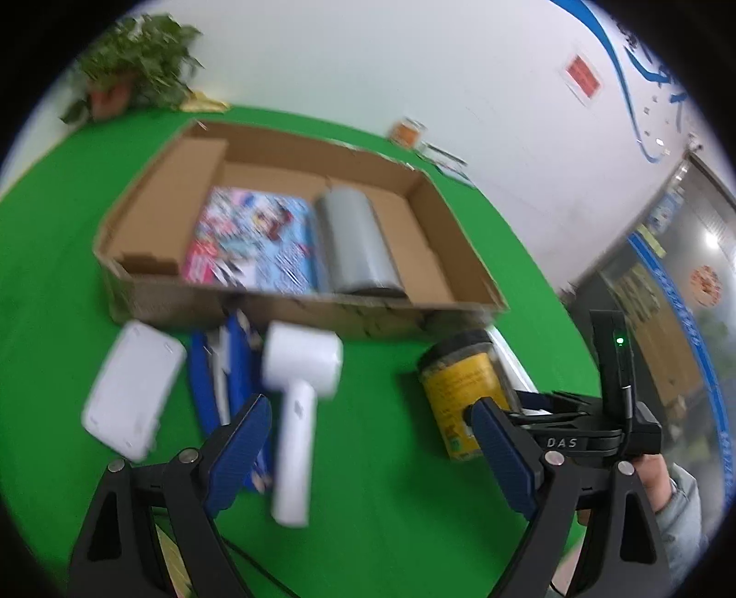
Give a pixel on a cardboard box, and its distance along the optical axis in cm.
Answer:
[152,221], 19.4 cm

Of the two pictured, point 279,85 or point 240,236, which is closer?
point 240,236

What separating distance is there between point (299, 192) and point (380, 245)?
0.766 feet

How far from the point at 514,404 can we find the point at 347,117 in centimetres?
94.3

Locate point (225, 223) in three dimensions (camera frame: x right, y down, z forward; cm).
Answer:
(-15.6, -9.9, 26.8)

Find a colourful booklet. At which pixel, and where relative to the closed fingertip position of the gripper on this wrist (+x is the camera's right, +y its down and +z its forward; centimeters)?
(249, 239), offset (-12.5, -11.3, 13.8)

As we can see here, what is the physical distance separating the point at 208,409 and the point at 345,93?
93.5 centimetres

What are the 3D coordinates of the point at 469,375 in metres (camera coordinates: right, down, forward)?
(0.086, 0.052, 0.232)

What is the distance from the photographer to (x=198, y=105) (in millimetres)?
541

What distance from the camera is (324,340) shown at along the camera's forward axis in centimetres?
22.9

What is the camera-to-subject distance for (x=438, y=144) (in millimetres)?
907

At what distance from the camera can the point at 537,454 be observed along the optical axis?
7.2 centimetres

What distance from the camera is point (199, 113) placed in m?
0.52

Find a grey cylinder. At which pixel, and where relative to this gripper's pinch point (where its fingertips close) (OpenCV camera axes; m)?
(354,239), offset (-0.014, -0.106, 0.131)

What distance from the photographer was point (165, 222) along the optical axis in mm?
201

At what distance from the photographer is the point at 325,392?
0.22m

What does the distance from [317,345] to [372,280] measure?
0.227 ft

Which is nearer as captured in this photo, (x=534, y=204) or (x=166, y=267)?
(x=166, y=267)

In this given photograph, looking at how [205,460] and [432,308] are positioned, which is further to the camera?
[432,308]

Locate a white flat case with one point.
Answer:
(131,391)

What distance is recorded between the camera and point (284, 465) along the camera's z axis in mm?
177

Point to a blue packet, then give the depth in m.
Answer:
[226,377], 0.188 m
